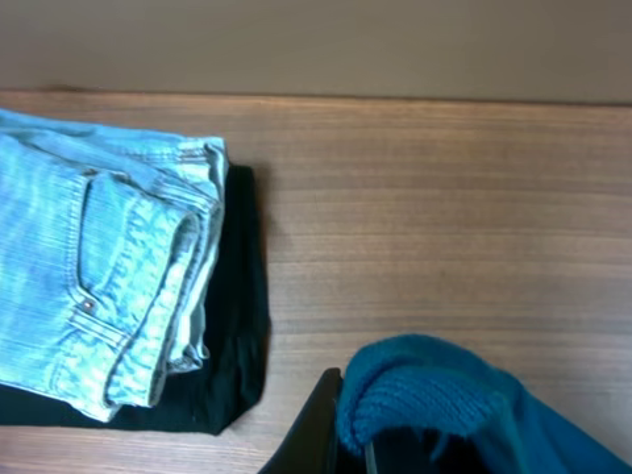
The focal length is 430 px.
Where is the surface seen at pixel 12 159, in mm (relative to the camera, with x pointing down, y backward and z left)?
(-65, -382, 254)

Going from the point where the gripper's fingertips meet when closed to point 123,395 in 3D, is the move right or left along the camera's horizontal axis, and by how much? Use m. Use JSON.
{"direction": "left", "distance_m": 0.151}

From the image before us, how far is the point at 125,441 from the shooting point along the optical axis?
39.9 cm

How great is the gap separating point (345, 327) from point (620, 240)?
276 mm

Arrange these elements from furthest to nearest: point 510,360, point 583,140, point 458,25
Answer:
point 583,140 → point 510,360 → point 458,25

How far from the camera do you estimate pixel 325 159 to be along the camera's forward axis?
1.439ft

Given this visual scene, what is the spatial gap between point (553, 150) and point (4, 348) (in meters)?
0.515

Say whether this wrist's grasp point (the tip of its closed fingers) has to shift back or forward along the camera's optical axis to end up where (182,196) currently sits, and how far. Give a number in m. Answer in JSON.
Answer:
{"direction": "forward", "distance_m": 0.258}

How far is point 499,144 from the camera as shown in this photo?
0.419 m

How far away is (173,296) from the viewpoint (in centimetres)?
34.3

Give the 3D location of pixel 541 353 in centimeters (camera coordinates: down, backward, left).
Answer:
(10.6, -36.8, -20.5)

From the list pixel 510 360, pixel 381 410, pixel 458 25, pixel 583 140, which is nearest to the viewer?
pixel 381 410

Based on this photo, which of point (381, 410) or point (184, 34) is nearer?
point (381, 410)

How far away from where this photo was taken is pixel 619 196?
1.282 ft

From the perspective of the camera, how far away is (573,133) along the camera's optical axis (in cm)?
41.1

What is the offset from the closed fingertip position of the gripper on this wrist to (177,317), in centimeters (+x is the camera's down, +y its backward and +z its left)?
(2.9, -24.9, 11.5)

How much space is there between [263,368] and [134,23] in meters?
0.317

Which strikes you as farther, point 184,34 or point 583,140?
point 583,140

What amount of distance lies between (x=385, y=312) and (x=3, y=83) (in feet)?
1.575

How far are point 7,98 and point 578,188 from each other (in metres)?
0.621

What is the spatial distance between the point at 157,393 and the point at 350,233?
21.4cm

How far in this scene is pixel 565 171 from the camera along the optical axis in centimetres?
40.3

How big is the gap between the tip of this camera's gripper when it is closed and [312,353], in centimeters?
31.0

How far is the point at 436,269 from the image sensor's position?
399 millimetres

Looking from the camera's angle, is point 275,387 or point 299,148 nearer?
point 275,387

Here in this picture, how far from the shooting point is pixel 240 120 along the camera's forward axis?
1.513ft

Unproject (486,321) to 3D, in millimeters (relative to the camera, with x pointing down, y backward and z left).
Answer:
(79, -381, -158)
